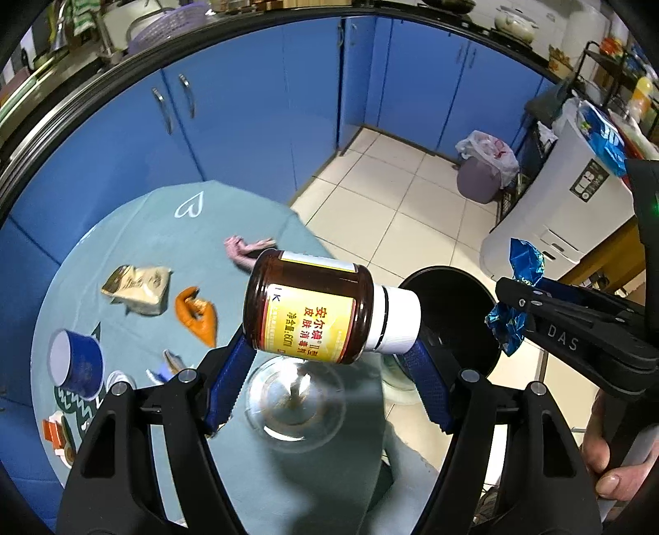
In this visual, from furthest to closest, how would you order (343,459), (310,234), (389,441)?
(389,441)
(310,234)
(343,459)

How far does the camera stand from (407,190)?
1158mm

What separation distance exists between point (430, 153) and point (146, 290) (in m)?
1.530

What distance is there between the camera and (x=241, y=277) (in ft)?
0.820

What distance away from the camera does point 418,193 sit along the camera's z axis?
115.1 cm

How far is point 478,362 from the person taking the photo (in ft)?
1.301

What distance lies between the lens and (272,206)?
0.983 ft

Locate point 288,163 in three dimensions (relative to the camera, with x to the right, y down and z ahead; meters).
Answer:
(-0.149, -0.379, 0.888)

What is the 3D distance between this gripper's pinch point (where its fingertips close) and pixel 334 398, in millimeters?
101

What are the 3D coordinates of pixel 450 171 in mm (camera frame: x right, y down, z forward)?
(690, -528, 1256)

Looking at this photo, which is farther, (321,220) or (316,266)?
(321,220)

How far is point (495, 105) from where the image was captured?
849 mm

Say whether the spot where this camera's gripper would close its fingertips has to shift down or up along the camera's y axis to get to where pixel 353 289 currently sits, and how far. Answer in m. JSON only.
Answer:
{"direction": "up", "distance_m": 0.026}

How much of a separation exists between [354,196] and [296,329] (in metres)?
1.093

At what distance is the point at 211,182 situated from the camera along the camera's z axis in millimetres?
328

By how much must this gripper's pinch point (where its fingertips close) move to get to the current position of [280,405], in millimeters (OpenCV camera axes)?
(-40, 85, 60)

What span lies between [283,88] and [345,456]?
2.764 ft

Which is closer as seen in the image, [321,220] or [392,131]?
[321,220]

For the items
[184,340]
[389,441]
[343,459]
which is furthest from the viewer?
[389,441]

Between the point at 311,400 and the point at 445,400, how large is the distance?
0.511 ft

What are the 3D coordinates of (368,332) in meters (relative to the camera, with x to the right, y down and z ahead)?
(0.015, 0.025, 0.090)

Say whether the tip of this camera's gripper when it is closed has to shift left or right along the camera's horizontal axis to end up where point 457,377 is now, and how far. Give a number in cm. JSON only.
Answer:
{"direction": "right", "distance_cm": 4.2}

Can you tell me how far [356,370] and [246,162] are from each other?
0.668 meters

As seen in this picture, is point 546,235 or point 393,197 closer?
point 546,235

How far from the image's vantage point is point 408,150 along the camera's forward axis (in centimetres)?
132.7

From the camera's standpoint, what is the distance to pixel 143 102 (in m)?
0.297

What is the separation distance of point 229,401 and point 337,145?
1.303m
